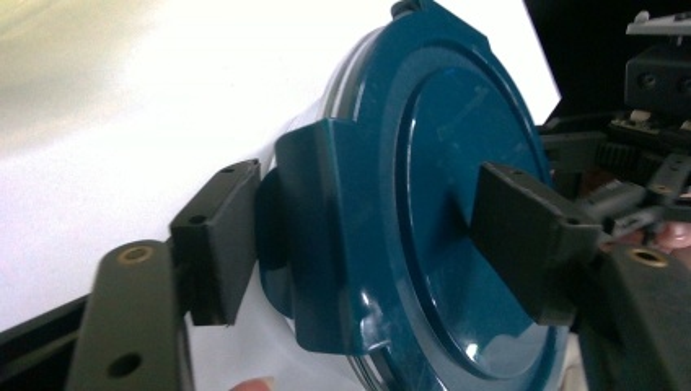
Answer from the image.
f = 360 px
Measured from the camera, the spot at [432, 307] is 8.8 centimeters away.
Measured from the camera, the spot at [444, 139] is 10.5 centimeters away.
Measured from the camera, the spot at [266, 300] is 13.2 centimeters away.
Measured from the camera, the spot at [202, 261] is 7.2 centimeters away.
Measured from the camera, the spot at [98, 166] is 10.2 centimeters away.
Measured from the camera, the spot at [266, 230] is 9.6 centimeters away.
